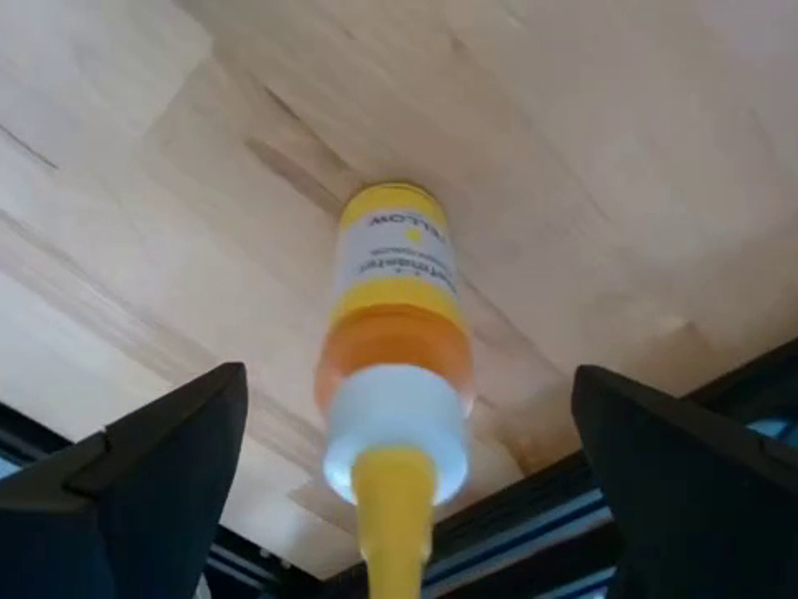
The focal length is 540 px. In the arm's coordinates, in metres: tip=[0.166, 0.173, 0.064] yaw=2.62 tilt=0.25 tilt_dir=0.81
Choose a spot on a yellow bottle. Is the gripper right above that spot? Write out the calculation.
Yellow bottle: at (393, 360)
Spot straight below the gripper: (417, 389)
Error right in the image ≈ -0.005 m
Error up in the image ≈ 0.009 m
Image right, in the arm's axes = (cos(yaw), sin(yaw)) = (cos(2.62), sin(2.62)) = (-0.867, 0.498)
Image up, in the arm's axes = (-sin(yaw), cos(yaw)) = (-0.498, -0.867)
Move = error right · image right + error up · image up = -0.005 · (-0.867, 0.498) + 0.009 · (-0.498, -0.867) = (0.000, -0.010) m
New position = tip + move = (0.166, 0.173) + (0.000, -0.010) = (0.166, 0.163) m
Length of the move = √(0.000² + (-0.010)²) = 0.010 m
Lined up (within 0.02 m)? 0.010 < 0.02, so yes
